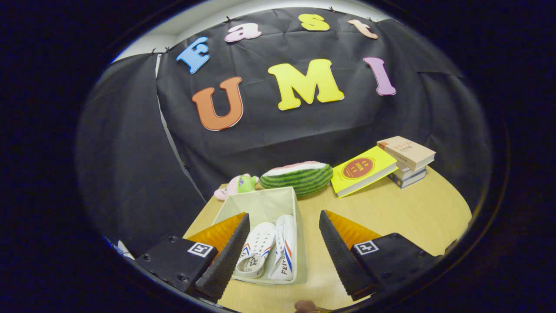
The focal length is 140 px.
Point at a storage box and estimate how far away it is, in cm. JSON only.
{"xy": [265, 204], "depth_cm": 35.6}
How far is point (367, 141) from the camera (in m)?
0.711
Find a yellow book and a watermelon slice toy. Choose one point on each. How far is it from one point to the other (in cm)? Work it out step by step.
Yellow book: pixel (362, 171), depth ≈ 48.0 cm
Watermelon slice toy: pixel (299, 176), depth ≈ 48.7 cm
Offset in the image plane ≈ 25.4 cm
Depth offset = 48.7 − 48.0 = 0.7 cm
Distance = √(offset in the image plane² + depth offset²) = √(25.4² + 0.7²) = 25.4 cm
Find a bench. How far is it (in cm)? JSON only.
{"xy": [391, 213], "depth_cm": 31.3}
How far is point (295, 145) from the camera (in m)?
0.747
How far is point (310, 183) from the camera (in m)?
0.487
